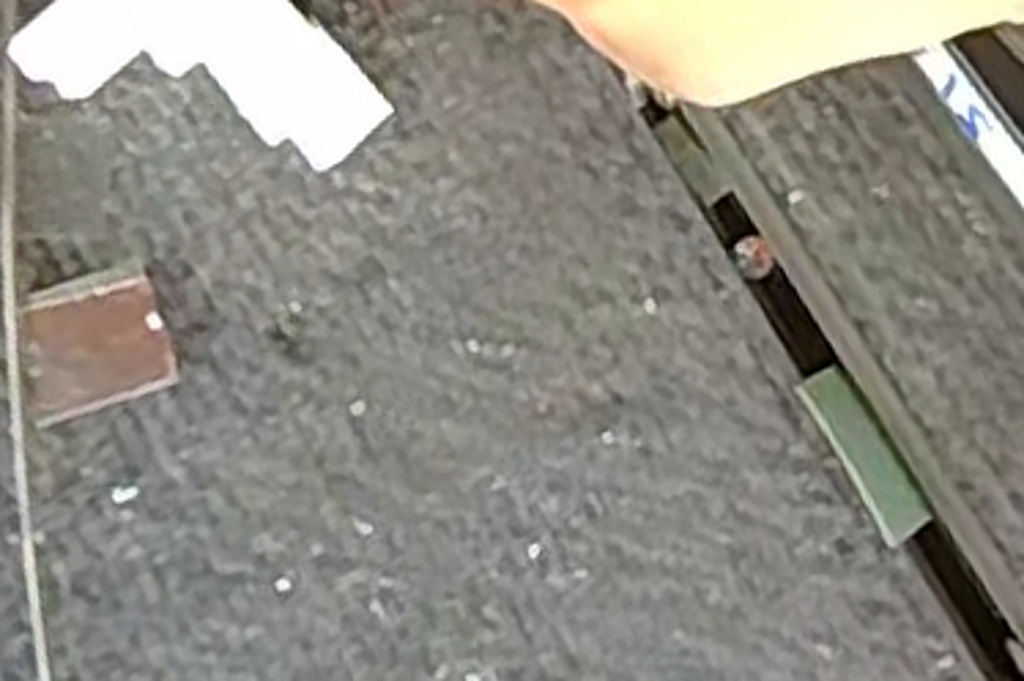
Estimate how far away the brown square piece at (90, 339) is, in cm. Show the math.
Edges: (22, 370), (168, 327)
True size ≈ 2.3 cm
Apparent size = √((168 − 22)² + (370 − 327)²) = 152 px
Focal length ≈ 1710 px
Depth = focal length × true size / apparent size = 1710 × 2.3 / 152 = 25.9 cm
